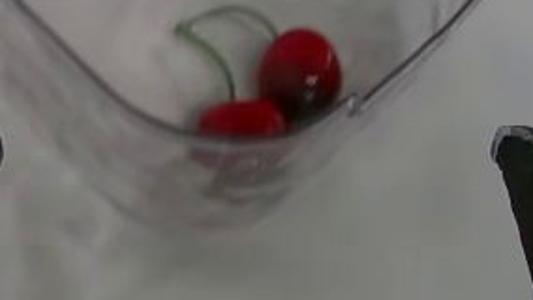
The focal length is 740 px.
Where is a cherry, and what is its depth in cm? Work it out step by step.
Location: (299, 75)
Edge pixels: (268, 45), (333, 102)
Span in the image = sqrt((333 - 268)^2 + (102 - 45)^2) = 86 px
True span: about 2.8 cm
Distance = focal length * true span / span in the image = 740 * 2.8 / 86 = 24.1 cm
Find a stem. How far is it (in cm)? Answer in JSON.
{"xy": [182, 29], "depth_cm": 27.1}
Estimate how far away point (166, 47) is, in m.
0.27
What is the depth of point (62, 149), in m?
0.24
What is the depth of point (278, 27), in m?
0.28
